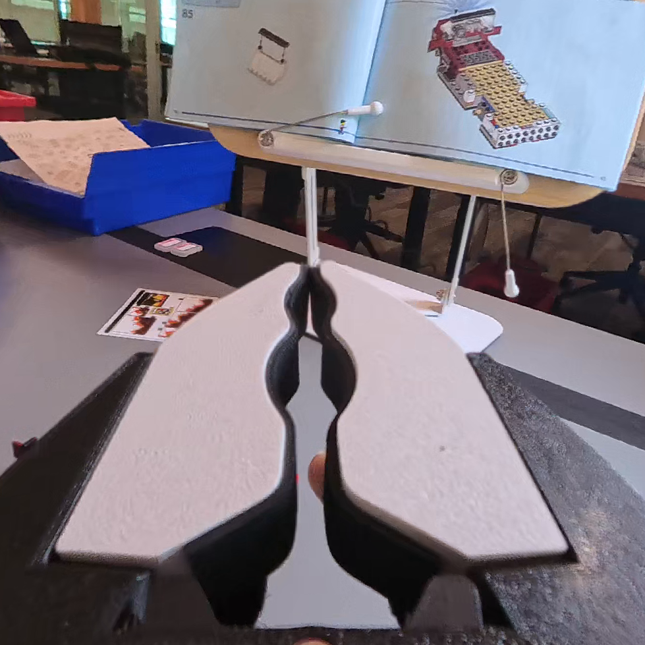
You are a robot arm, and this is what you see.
Prompt: Which is the more distant of the booklet at x=420, y=74 and the spot at x=95, y=0?
1: the spot at x=95, y=0 2: the booklet at x=420, y=74
Response: 1: the spot at x=95, y=0

Prompt: Need depth of the spot at x=278, y=49 from the camera.
1: 25.5 cm 2: 41.3 cm
Response: 2: 41.3 cm

Prompt: How far from the spot at x=278, y=49 is the booklet at x=420, y=74?
1: 18.4 cm 2: 29.1 cm 3: 11.7 cm
Response: 3: 11.7 cm

Prompt: which is deeper the spot at x=612, y=121 or the spot at x=534, y=271
1: the spot at x=534, y=271 2: the spot at x=612, y=121
Response: 1: the spot at x=534, y=271

Prompt: Is the spot at x=280, y=350 nearer the camera than the spot at x=358, y=143, or is it the reverse?
1: the spot at x=358, y=143 2: the spot at x=280, y=350
Response: 2: the spot at x=280, y=350

Prompt: Camera distance of the spot at x=632, y=244?
1: 372.4 cm 2: 1799.3 cm 3: 629.6 cm 4: 1064.3 cm
Response: 1: 372.4 cm

Prompt: How long would a straight line from the spot at x=95, y=0 to the spot at x=632, y=244 be?
1: 441.6 cm 2: 644.0 cm
Response: 1: 441.6 cm

